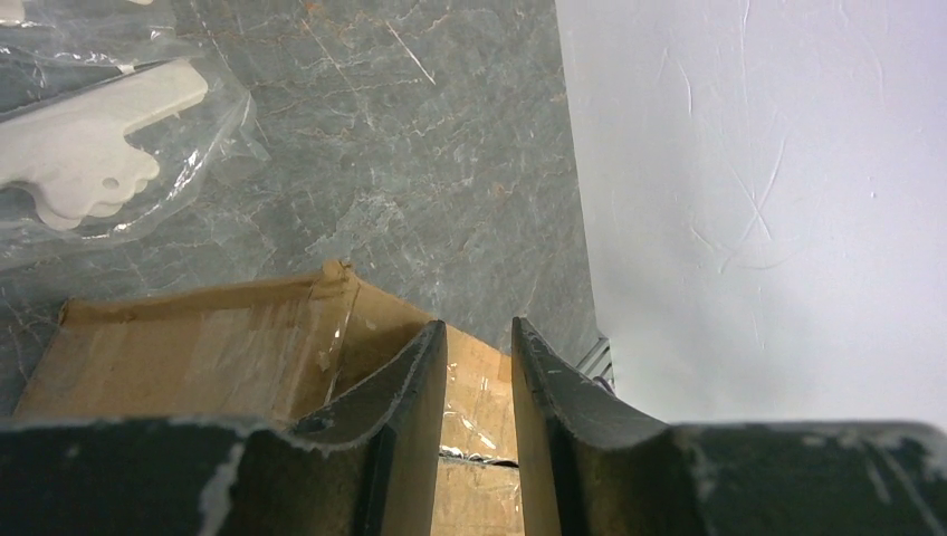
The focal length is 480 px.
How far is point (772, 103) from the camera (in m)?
0.62
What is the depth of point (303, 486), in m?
0.04
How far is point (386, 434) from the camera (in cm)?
6.8
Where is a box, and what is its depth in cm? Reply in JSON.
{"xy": [251, 348], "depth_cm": 12.8}
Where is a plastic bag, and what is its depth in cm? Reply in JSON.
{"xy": [202, 134], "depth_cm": 25.2}
